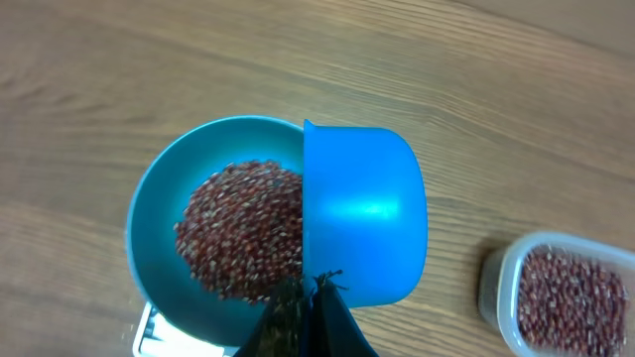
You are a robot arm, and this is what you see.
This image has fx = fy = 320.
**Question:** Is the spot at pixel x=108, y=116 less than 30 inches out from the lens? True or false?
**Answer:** True

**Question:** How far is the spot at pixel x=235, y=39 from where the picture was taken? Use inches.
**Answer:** 14.4

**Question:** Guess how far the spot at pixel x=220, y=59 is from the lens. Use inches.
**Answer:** 14.1

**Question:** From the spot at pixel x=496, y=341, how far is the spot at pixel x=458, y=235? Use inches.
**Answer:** 4.6

